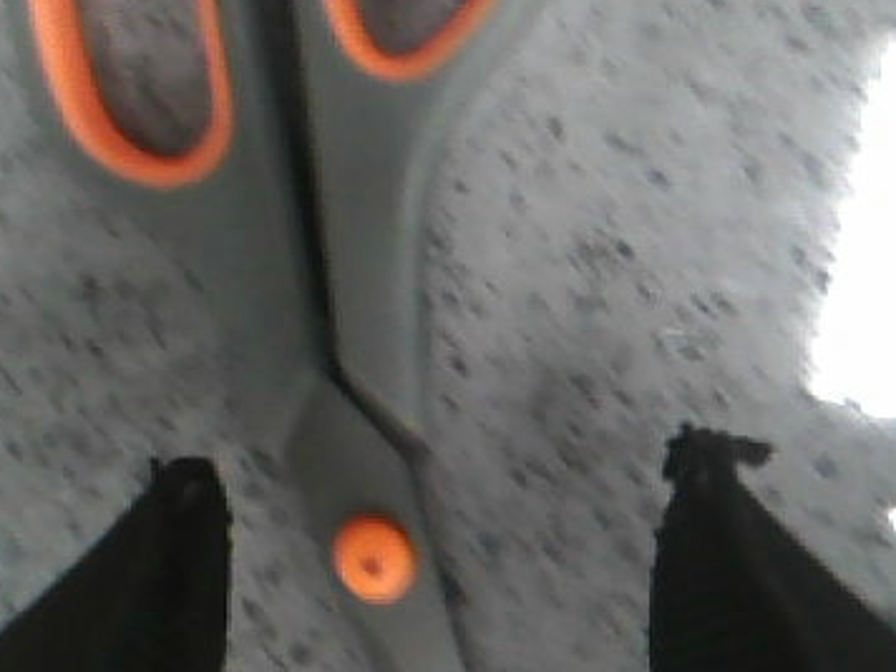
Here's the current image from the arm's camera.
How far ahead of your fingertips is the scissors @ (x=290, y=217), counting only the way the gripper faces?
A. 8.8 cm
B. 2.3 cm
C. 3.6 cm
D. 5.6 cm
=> D
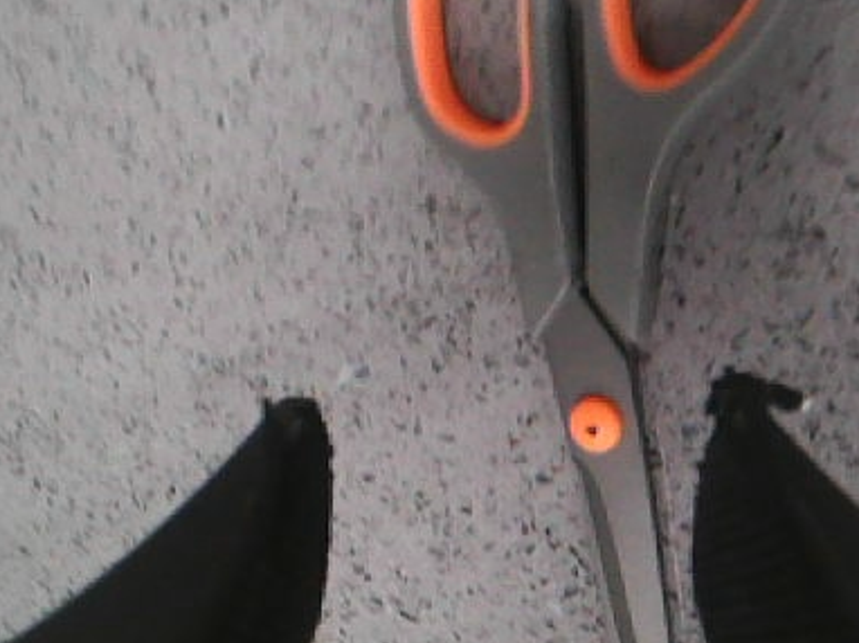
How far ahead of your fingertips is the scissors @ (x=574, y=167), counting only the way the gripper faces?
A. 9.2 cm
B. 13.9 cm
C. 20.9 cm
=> A
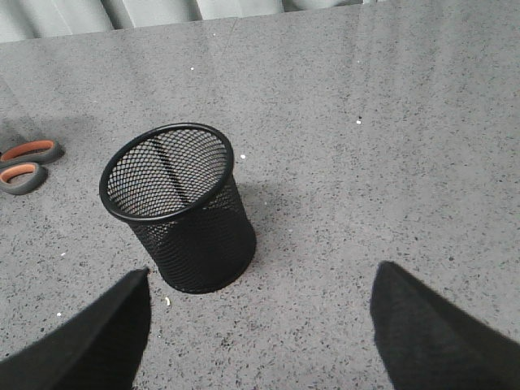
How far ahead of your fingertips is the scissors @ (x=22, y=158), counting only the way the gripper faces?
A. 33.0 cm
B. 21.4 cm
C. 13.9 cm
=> A
